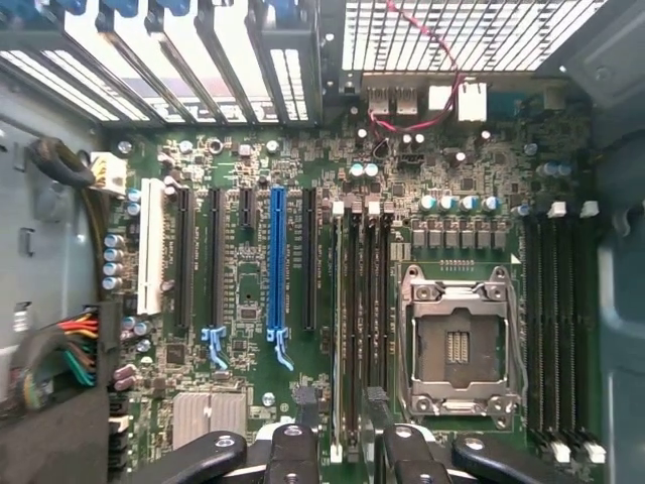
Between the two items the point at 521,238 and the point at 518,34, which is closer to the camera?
the point at 518,34

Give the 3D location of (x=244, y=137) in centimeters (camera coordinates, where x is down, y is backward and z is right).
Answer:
(-7.4, -26.8, -5.2)

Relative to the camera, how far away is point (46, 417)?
185mm

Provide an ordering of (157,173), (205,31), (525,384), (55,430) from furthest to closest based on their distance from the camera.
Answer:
(157,173) > (525,384) > (55,430) > (205,31)

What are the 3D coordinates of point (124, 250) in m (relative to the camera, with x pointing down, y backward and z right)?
(0.003, -0.264, -0.132)

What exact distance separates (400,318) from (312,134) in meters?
0.13

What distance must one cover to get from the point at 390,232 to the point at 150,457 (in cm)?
21.4

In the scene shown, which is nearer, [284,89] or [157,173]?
[284,89]

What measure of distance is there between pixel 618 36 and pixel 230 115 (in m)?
0.21

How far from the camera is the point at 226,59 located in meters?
0.18

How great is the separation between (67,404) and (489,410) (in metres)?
0.24

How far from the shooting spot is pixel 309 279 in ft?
0.84

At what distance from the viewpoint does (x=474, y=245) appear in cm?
25.8

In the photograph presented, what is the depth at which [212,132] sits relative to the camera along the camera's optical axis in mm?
269

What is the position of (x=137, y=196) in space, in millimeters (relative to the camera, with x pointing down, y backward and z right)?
(-33, -258, -120)

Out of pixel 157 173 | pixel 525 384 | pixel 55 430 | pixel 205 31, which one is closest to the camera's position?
pixel 205 31

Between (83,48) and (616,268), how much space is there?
0.32 meters

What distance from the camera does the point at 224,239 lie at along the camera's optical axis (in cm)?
26.2

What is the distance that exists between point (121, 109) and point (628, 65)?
0.27 metres

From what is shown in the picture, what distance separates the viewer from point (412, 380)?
251 millimetres

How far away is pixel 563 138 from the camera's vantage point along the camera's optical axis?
263 millimetres

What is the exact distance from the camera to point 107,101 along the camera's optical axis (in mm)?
228

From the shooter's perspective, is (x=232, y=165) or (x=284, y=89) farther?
(x=232, y=165)
